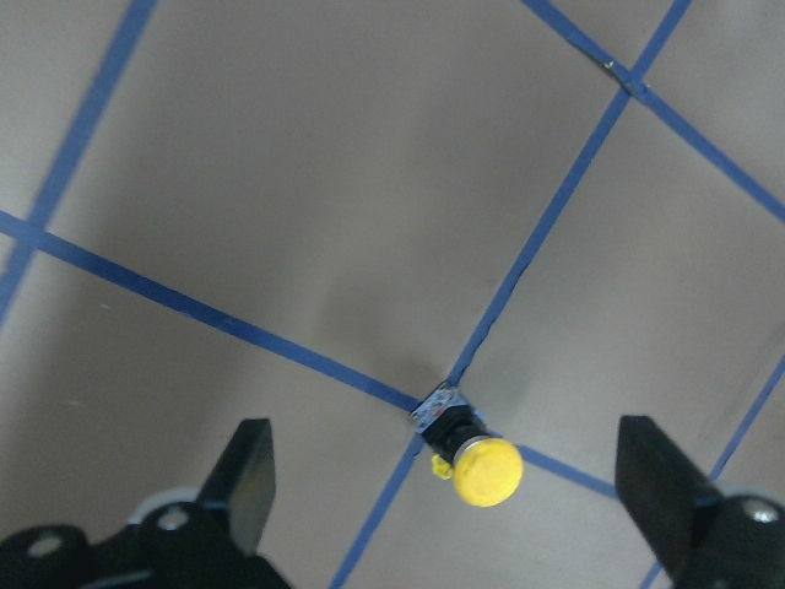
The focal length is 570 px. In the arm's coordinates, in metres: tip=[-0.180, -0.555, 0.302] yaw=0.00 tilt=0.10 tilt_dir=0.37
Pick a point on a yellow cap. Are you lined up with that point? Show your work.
Yellow cap: pixel (488, 469)
Spot straight below the gripper: (399, 299)
Gap right in the image ~ 0.047 m
Gap up in the image ~ -0.091 m
Image right, in the arm's axes = (cos(yaw), sin(yaw)) = (cos(0.00), sin(0.00)) = (1.000, 0.000)
Image up, in the arm's axes = (-sin(yaw), cos(yaw)) = (0.000, 1.000)
Move = gap right * image right + gap up * image up = 0.047 * (1.000, 0.000) + (-0.091) * (0.000, 1.000) = (0.047, -0.091) m
Target = tip + move = (-0.180, -0.555) + (0.047, -0.091) = (-0.133, -0.646) m
Length of the move = sqrt(0.047**2 + (-0.091)**2) = 0.102 m
Lined up (within 0.02 m)? 0.102 >= 0.02, so no
